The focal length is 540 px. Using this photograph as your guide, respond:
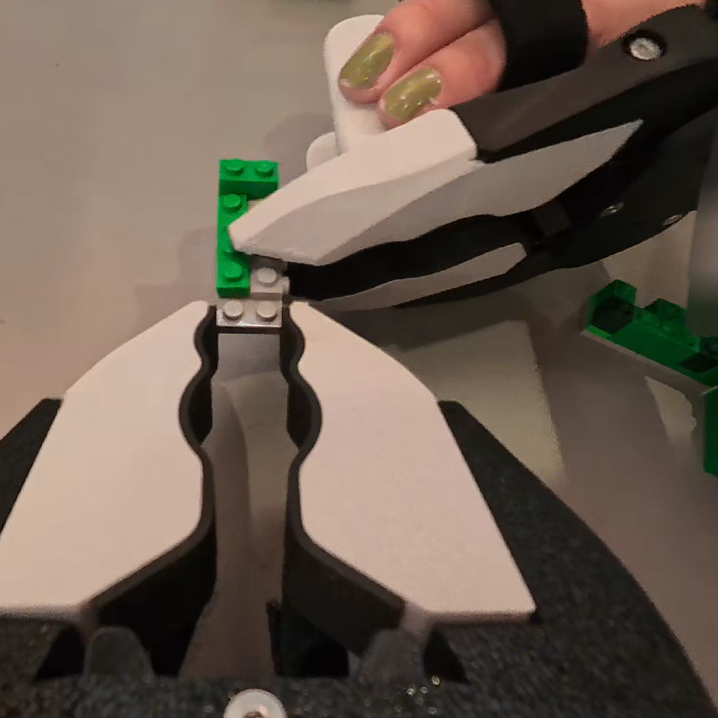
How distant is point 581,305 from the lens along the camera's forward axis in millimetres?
231

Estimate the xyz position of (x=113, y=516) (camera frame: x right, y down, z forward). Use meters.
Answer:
(-0.034, 0.021, 0.069)

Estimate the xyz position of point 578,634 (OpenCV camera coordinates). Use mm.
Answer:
(23, 31, 68)

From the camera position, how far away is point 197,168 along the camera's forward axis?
0.20m

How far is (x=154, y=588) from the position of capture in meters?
0.06

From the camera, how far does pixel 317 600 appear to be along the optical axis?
0.243ft

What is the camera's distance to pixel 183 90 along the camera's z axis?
22.3 centimetres

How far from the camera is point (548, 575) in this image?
0.07m

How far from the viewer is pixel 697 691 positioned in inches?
2.57

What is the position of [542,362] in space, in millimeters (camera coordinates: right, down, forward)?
(61, 1, 212)

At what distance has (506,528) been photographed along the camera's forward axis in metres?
0.08

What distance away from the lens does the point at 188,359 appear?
100 mm
